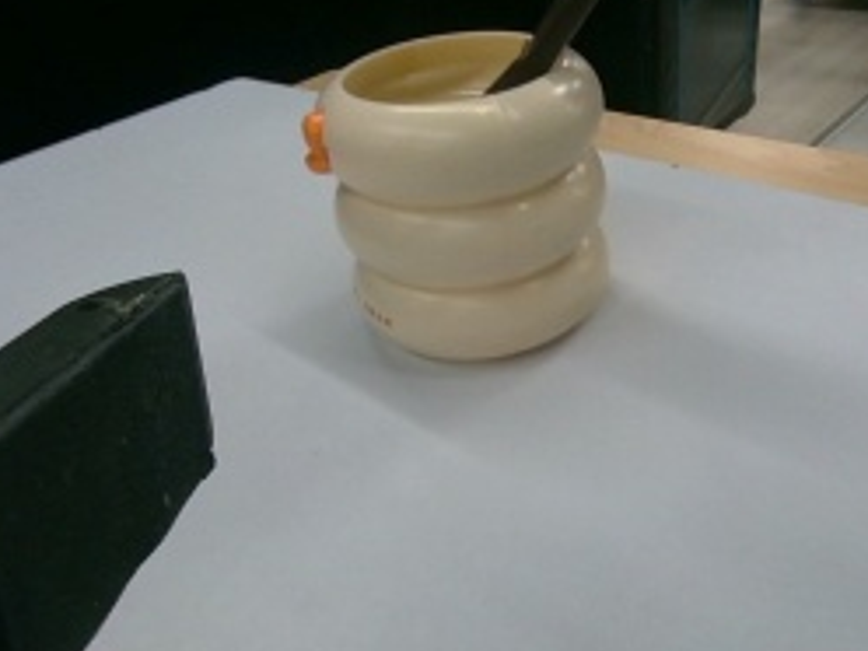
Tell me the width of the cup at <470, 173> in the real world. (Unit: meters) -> 0.10 m
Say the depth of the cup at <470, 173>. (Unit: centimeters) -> 24 cm
